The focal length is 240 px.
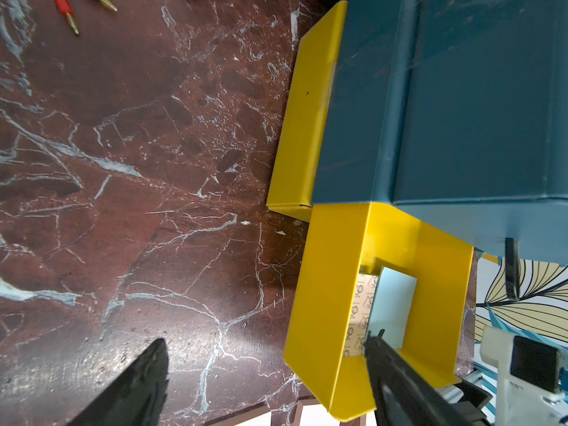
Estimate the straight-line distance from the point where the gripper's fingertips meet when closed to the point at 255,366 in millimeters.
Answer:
212

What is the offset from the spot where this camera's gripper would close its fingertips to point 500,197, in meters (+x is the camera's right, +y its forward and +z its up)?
(0.106, 0.022, 0.057)

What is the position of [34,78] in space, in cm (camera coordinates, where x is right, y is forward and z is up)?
(-18.3, 16.1, 9.2)

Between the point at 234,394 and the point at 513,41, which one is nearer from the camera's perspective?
the point at 513,41

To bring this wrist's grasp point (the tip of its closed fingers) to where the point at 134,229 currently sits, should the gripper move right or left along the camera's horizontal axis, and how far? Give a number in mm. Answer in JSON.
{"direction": "left", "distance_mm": 124}

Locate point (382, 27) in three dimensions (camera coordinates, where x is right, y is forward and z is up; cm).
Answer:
(7.4, 18.7, 13.2)

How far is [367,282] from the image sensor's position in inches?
9.82

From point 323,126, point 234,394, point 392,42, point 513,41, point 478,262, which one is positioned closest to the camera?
point 513,41

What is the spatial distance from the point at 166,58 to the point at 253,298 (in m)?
0.244

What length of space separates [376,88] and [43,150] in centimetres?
25.0

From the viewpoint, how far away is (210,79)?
239mm

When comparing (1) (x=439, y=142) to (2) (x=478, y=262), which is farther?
(2) (x=478, y=262)

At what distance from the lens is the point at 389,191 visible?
0.161 m

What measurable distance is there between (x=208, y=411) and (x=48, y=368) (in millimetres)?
148

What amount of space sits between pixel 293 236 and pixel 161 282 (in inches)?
6.20

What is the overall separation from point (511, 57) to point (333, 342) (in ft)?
0.593

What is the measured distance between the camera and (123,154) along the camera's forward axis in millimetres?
194

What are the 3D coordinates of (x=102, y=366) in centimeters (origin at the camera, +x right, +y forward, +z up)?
(-15.0, 18.6, -11.8)

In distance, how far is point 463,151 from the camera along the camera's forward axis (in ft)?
0.432

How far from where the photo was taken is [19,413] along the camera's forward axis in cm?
15.7

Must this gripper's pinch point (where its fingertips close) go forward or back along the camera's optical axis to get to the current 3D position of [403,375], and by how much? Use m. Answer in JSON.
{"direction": "back", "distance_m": 0.022}

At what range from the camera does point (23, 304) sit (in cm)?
15.8

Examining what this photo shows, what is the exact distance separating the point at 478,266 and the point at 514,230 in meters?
0.676

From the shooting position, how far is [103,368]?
18.6 cm

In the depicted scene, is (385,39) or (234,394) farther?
(234,394)

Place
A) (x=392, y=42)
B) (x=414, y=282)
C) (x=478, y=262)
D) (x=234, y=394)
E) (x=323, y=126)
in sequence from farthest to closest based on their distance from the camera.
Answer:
(x=478, y=262) → (x=414, y=282) → (x=234, y=394) → (x=323, y=126) → (x=392, y=42)

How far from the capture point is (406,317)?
0.299 m
